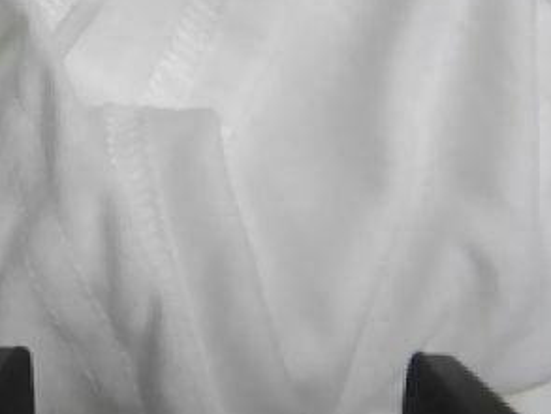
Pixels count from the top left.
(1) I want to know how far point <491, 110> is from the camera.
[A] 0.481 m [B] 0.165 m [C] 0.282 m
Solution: [B] 0.165 m
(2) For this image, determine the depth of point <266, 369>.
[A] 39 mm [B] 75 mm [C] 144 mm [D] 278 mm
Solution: [C] 144 mm
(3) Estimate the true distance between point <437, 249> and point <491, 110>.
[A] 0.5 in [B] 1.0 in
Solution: [B] 1.0 in
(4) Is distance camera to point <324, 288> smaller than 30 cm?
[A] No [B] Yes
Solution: [B] Yes
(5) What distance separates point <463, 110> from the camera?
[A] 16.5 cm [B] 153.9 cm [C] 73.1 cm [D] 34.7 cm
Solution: [A] 16.5 cm
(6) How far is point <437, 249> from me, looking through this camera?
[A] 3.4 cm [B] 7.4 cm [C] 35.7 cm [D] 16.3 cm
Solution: [D] 16.3 cm
